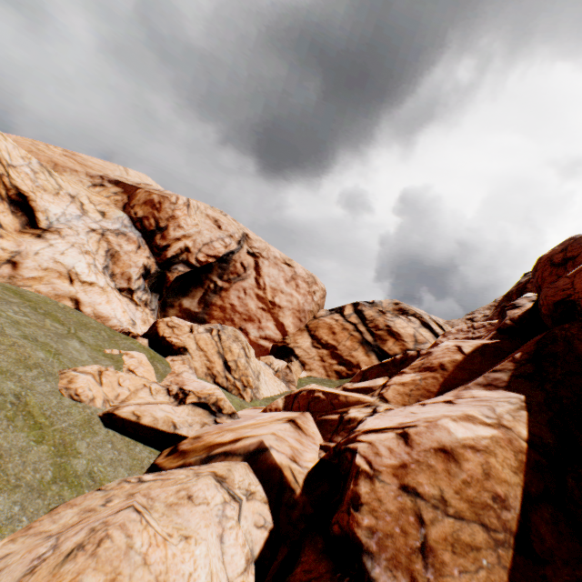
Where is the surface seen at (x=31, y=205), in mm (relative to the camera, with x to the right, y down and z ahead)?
(-19335, -6332, 21672)

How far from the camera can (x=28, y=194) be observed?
21531 mm

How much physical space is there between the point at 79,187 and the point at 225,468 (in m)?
30.4

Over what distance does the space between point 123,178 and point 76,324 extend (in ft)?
76.5

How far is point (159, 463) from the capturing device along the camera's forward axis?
1007 centimetres

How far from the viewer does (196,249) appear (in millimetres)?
31719

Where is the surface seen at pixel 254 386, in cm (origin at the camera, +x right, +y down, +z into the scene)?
(-266, 686, 2102)

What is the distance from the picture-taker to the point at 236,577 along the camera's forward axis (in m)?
5.35

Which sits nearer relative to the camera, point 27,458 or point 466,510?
point 466,510

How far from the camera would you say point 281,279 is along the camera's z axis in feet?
127

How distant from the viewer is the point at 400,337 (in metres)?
34.3

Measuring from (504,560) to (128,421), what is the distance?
11.2 metres

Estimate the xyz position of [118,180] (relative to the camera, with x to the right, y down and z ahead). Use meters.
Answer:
(-19.23, -12.33, 32.47)

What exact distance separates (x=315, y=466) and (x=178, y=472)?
3981mm

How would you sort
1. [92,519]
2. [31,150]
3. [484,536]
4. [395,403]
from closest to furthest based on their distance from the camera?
[92,519]
[484,536]
[395,403]
[31,150]

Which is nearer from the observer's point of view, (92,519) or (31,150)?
(92,519)

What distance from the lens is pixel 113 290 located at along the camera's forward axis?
80.1 feet

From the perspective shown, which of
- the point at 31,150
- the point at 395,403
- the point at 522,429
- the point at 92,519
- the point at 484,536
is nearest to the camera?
the point at 92,519

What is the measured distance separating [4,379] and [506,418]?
50.2 ft

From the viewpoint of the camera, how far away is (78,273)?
874 inches

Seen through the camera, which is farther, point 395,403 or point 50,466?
point 395,403

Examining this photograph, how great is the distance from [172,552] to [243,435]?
18.3 ft

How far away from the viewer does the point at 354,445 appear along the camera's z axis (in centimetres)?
742
